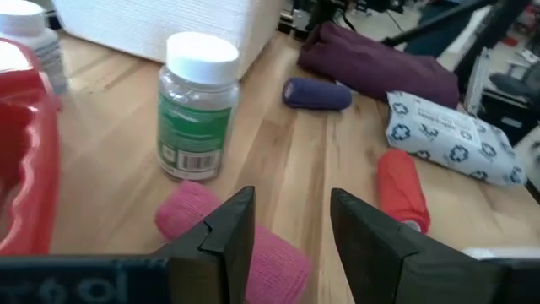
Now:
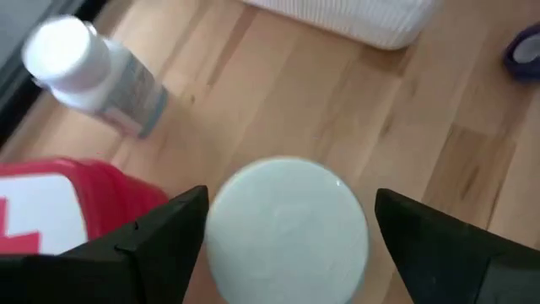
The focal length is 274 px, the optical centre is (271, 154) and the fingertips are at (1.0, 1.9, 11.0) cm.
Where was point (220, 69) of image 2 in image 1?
[115, 83]
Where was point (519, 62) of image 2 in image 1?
[287, 97]
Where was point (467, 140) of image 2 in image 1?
[271, 125]
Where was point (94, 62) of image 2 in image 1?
[34, 22]
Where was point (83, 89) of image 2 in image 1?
[21, 33]
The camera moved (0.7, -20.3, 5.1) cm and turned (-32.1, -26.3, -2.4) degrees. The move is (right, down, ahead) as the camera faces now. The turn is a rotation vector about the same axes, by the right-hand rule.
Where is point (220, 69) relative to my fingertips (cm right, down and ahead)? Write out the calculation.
In image 1: (115, 83)
Lens distortion: small
Without the rotation = (115, 83) rotated by (32.1, 26.3, 2.4) degrees = (238, -110)
Parallax in y = -110 - 69 = -179 px
Pixels from centre = -110 - 154 = -264 px
Depth = (focal length × move down - pixels from centre × move ahead) / parallax = (274 × (-20.3) - (-264) × 5.1) / (-179) = (-5562.2 - (-1346.4)) / (-179) = -4215.8 / (-179) = 23.6 cm
Right of the camera = (x - centre x) × depth / focal length = (220 - 271) × 23.6 / 274 = -4.4 cm
Down from the camera = (y - centre y) × depth / focal length = (69 - 154) × 23.6 / 274 = -7.3 cm
From the fingertips = (right, down, depth) - fingertips = (-4.4, -7.3, 23.6) - (1.0, 1.9, 11.0) = (-5.4, -9.2, 12.6) cm
If I closed now, would that point be between the fingertips? no
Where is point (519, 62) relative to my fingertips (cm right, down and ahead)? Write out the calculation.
In image 1: (287, 97)
Lens distortion: small
Without the rotation = (287, 97) rotated by (32.1, 26.3, 2.4) degrees = (478, -144)
Parallax in y = -144 - 62 = -206 px
Pixels from centre = -144 - 154 = -298 px
Depth = (focal length × move down - pixels from centre × move ahead) / parallax = (274 × (-20.3) - (-298) × 5.1) / (-206) = (-5562.2 - (-1519.8)) / (-206) = -4042.4 / (-206) = 19.6 cm
Right of the camera ≈ 17.9 cm
Down from the camera ≈ -6.6 cm
From the fingertips = (right, down, depth) - fingertips = (17.9, -6.6, 19.6) - (1.0, 1.9, 11.0) = (16.9, -8.5, 8.6) cm
If I closed now, would that point be between the fingertips? no
